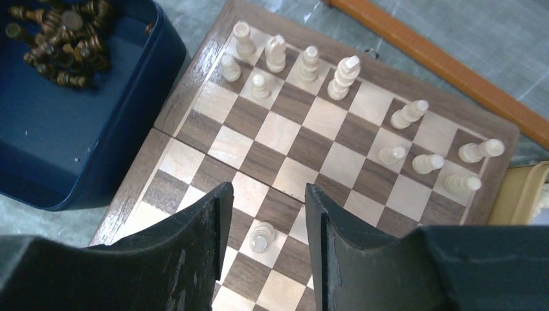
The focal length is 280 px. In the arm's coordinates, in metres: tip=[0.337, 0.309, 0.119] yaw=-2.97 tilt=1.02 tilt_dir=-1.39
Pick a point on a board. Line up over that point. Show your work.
Board: at (292, 139)
Going straight down, the gripper lands at: (274, 191)
Offset right in the picture ≈ 0.015 m
Offset up in the picture ≈ 0.044 m
Picture right, in the arm's axes = (cos(yaw), sin(yaw)) = (cos(-2.97), sin(-2.97)) = (-0.985, -0.171)
Picture up, in the arm's axes = (-sin(yaw), cos(yaw)) = (0.171, -0.985)
Move = offset right × picture right + offset up × picture up = 0.015 × (-0.985, -0.171) + 0.044 × (0.171, -0.985) = (-0.007, -0.046) m
New position = tip + move = (0.337, 0.309) + (-0.007, -0.046) = (0.330, 0.263) m
Distance to move = √((-0.007)² + (-0.046)²) = 0.047 m
Lined up before moving (within 0.02 m)? 0.047 ≥ 0.02, so no
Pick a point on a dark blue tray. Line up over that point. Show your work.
Dark blue tray: at (73, 131)
Going straight down, the gripper lands at: (274, 191)
Offset right in the picture ≈ -0.195 m
Offset up in the picture ≈ 0.057 m
Picture right, in the arm's axes = (cos(yaw), sin(yaw)) = (cos(-2.97), sin(-2.97)) = (-0.985, -0.171)
Picture up, in the arm's axes = (-sin(yaw), cos(yaw)) = (0.171, -0.985)
Move = offset right × picture right + offset up × picture up = -0.195 × (-0.985, -0.171) + 0.057 × (0.171, -0.985) = (0.202, -0.023) m
New position = tip + move = (0.337, 0.309) + (0.202, -0.023) = (0.539, 0.286) m
Distance to move = √(0.202² + (-0.023)²) = 0.203 m
Lined up before moving (within 0.02 m)? 0.203 ≥ 0.02, so no
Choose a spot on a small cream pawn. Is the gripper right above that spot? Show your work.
Small cream pawn: at (473, 151)
Going straight down, the gripper lands at: (274, 191)
Offset right in the picture ≈ 0.163 m
Offset up in the picture ≈ 0.032 m
Picture right, in the arm's axes = (cos(yaw), sin(yaw)) = (cos(-2.97), sin(-2.97)) = (-0.985, -0.171)
Picture up, in the arm's axes = (-sin(yaw), cos(yaw)) = (0.171, -0.985)
Move = offset right × picture right + offset up × picture up = 0.163 × (-0.985, -0.171) + 0.032 × (0.171, -0.985) = (-0.155, -0.059) m
New position = tip + move = (0.337, 0.309) + (-0.155, -0.059) = (0.182, 0.250) m
Distance to move = √((-0.155)² + (-0.059)²) = 0.166 m
Lined up (within 0.02 m)? 0.166 ≥ 0.02, so no
